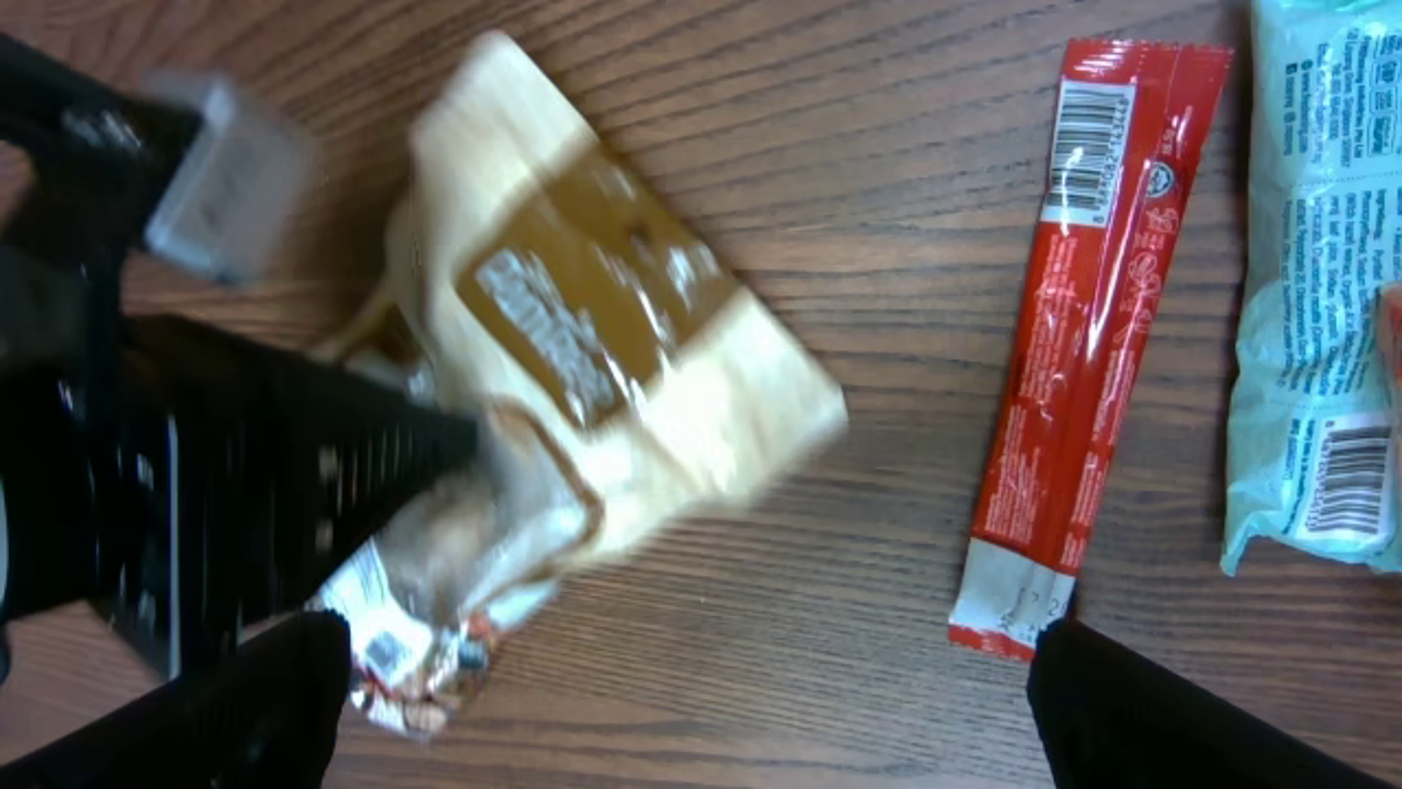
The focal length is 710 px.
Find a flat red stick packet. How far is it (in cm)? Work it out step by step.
Position in the image: (1085, 329)
Opposite edges: (984, 652), (1150, 43)
Apparent size = sqrt((1150 - 984)^2 + (652 - 43)^2) = 631 px
Physical size ≈ 15.4 cm
Distance = focal length * physical size / apparent size = 710 * 15.4 / 631 = 17.3 cm
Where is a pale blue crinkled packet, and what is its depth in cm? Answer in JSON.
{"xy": [1317, 286], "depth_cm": 14.0}
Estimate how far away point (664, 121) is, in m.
0.214
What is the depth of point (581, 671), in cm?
26.4
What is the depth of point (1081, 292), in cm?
17.0
